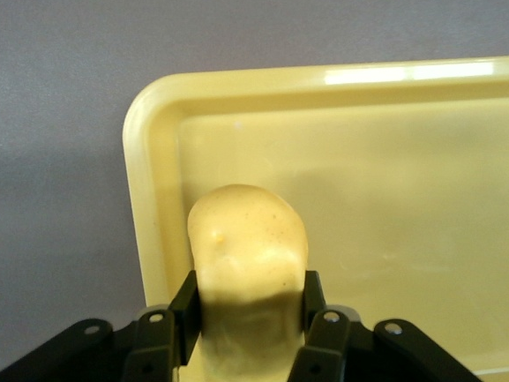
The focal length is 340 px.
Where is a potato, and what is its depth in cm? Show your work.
Location: (246, 233)
Edges: (199, 289), (303, 277)
Size in the image = √((303 − 199)² + (289 − 277)²) = 105 px
True size ≈ 4.3 cm
Depth = focal length × true size / size in the image = 340 × 4.3 / 105 = 13.9 cm
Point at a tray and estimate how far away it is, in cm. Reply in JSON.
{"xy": [415, 167], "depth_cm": 24.1}
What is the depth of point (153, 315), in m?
0.117
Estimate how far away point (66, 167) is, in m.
0.229
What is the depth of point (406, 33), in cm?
22.7
